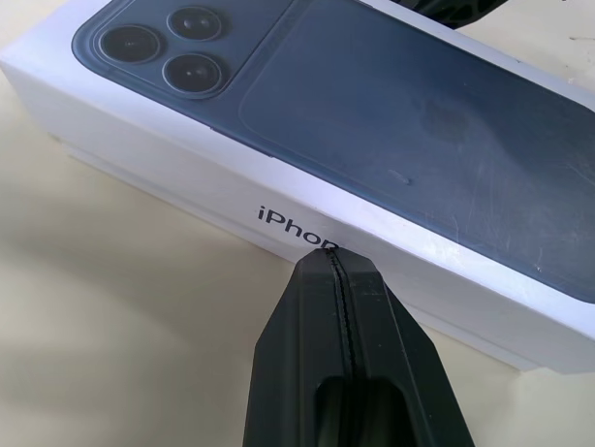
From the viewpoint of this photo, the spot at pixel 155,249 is 11.0 cm away.
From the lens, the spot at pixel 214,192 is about 9.4 cm away.
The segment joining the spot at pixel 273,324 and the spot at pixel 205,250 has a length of 4.9 cm.
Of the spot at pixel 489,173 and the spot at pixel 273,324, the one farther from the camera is the spot at pixel 489,173.
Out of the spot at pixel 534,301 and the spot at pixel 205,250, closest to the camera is the spot at pixel 534,301.
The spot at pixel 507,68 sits 12.5 cm from the camera.
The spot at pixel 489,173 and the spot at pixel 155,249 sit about 9.5 cm from each other.
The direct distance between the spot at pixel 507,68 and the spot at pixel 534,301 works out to 8.1 cm.
